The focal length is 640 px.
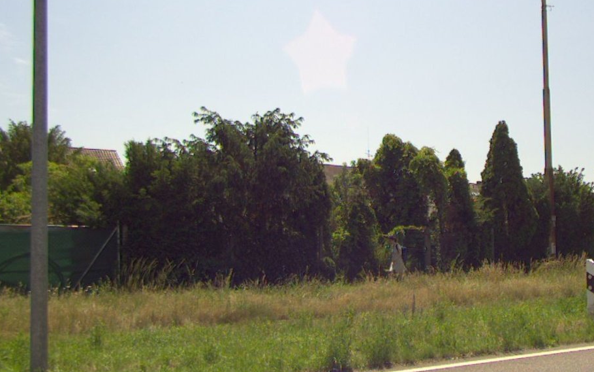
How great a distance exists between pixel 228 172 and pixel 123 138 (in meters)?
2.80

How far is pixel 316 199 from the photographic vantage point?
19.1m

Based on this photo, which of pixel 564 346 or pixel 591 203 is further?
pixel 591 203

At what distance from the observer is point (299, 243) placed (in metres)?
19.4

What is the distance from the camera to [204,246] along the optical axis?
1781 cm

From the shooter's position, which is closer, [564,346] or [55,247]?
[564,346]

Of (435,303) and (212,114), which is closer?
(435,303)

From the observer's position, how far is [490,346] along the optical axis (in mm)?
7564

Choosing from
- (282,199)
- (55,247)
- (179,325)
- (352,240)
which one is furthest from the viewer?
(352,240)

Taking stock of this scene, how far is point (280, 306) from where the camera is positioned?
10.7 m

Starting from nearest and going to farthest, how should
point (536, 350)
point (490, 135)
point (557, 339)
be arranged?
point (536, 350) → point (557, 339) → point (490, 135)

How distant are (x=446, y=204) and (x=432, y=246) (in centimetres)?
167

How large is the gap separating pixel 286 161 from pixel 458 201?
714cm

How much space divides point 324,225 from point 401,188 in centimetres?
409

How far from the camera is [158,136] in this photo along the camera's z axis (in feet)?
58.3

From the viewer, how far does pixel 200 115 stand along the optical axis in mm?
18049

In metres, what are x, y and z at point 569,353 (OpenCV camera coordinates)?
(3.15, 1.86, 7.11)

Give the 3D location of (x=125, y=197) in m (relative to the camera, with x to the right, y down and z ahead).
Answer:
(-4.37, 0.31, 16.97)

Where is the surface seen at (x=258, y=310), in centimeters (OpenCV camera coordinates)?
(-61, 194, 1042)

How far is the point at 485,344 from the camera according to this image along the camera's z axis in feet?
24.9

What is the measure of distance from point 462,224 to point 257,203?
24.1ft

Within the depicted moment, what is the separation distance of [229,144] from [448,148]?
29.3ft

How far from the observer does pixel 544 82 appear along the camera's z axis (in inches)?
934
